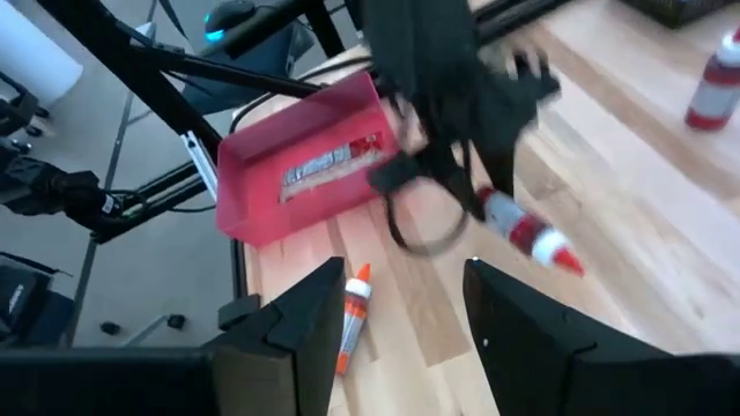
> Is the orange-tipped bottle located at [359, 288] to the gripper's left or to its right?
The answer is left.
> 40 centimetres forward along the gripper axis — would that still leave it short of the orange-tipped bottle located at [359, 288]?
no
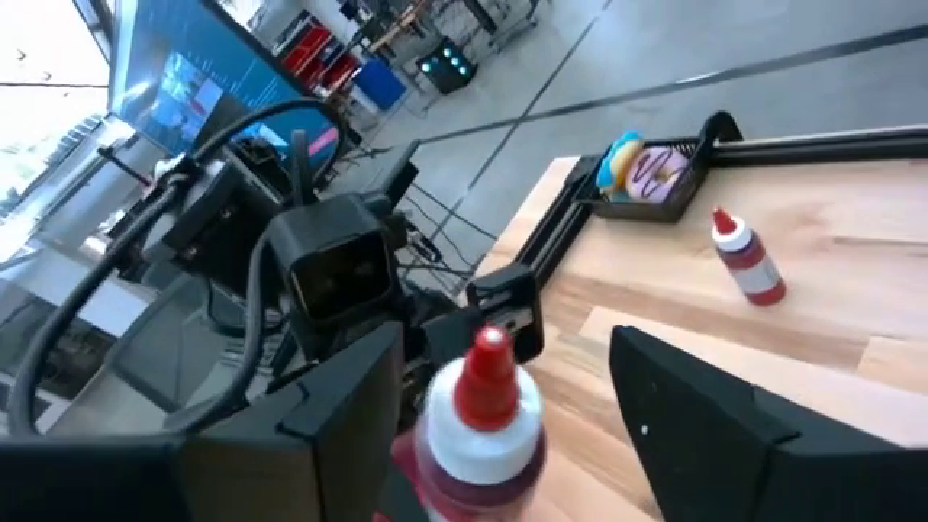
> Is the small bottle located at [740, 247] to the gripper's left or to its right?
The answer is right.
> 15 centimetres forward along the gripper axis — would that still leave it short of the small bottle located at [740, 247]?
yes
